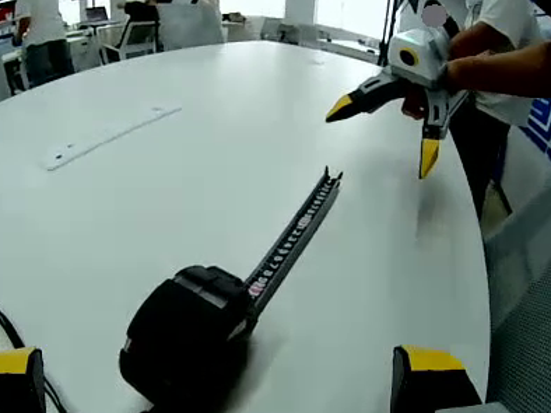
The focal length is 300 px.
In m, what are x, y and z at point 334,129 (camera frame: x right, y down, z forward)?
(0.118, -0.148, 0.555)

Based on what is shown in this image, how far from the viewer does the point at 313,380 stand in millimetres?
184

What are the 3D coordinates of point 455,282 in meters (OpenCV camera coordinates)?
(0.201, 0.081, 0.277)

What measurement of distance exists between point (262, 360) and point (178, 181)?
0.237 meters

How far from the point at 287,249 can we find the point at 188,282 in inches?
5.64

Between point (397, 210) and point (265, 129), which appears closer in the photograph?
point (397, 210)

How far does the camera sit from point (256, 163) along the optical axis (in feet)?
1.338

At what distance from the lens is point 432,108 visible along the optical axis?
0.325 metres

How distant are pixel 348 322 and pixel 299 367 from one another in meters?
0.059

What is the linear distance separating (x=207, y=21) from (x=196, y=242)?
5.854 ft

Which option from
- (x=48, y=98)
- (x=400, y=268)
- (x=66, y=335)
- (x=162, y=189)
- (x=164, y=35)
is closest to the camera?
(x=66, y=335)

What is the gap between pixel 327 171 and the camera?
0.385 meters

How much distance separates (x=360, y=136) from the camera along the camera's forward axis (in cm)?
55.1

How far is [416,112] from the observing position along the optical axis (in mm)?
389

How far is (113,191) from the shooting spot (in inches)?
12.39

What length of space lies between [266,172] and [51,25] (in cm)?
341.2

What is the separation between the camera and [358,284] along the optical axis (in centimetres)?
26.1

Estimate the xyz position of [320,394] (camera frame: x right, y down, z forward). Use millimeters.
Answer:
(36, 129, 176)

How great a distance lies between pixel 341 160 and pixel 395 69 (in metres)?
0.165

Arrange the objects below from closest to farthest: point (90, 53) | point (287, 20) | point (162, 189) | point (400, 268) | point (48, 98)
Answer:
point (400, 268) < point (162, 189) < point (48, 98) < point (90, 53) < point (287, 20)

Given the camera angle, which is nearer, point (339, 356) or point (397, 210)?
point (339, 356)

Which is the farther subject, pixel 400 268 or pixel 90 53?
pixel 90 53

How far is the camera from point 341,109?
1.288 ft
